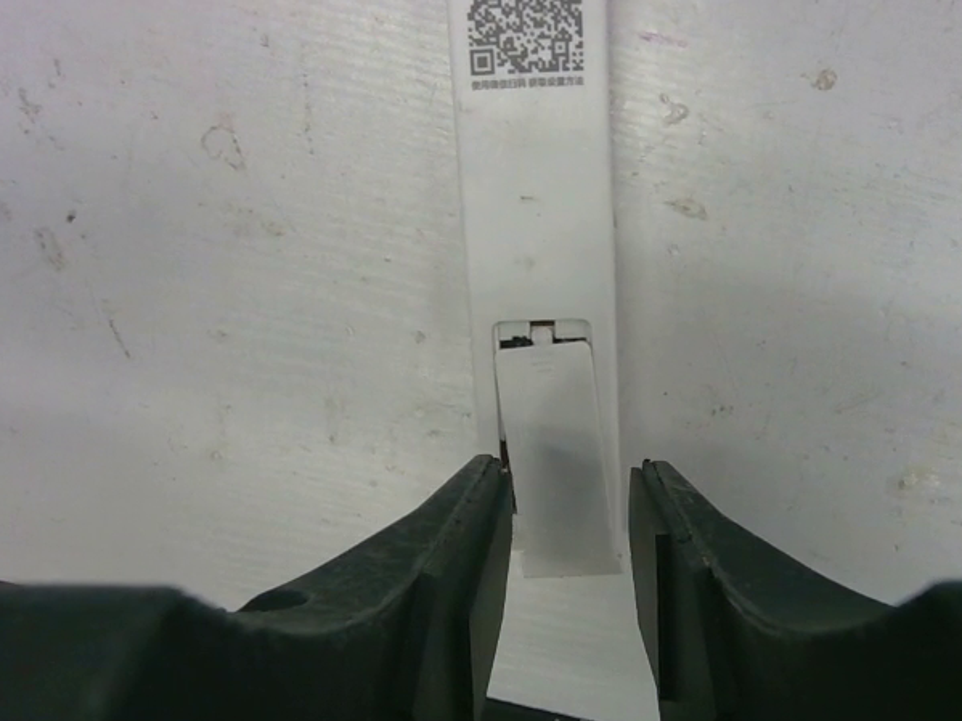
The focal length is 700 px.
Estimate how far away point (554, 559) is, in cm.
18.1
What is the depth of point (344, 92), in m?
0.18
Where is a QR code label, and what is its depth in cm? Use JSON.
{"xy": [543, 55], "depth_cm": 15.3}
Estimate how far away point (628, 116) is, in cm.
17.4
